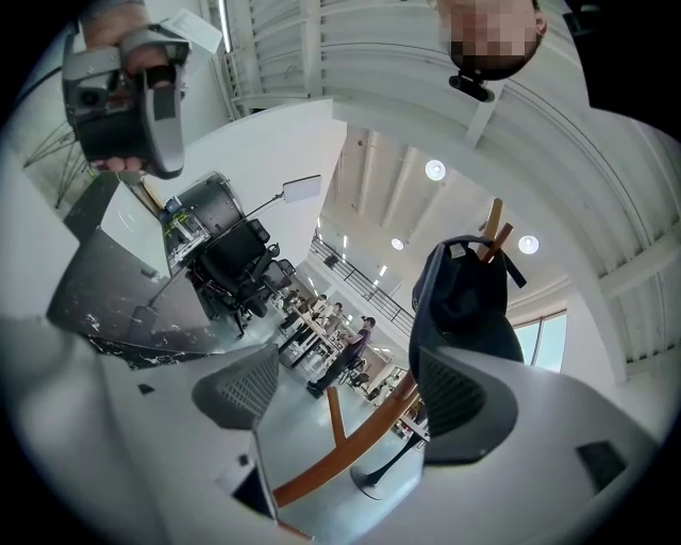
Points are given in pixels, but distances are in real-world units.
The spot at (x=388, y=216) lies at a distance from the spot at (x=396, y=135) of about 4.51 metres.
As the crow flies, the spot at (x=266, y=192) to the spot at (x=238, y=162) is 0.69 metres.
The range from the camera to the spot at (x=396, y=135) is 1.13 metres.
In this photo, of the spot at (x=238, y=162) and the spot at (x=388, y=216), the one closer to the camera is the spot at (x=238, y=162).
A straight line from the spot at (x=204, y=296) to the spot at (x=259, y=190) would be 1.51 metres long.
